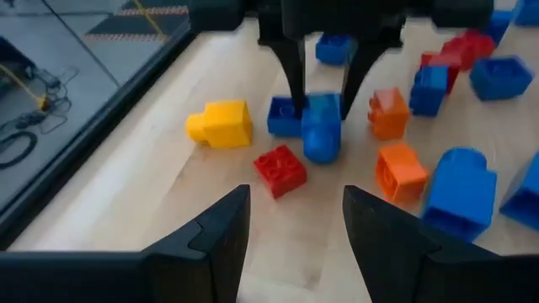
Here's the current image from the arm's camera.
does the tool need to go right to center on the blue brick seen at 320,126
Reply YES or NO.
YES
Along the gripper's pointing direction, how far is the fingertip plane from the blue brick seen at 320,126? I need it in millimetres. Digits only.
111
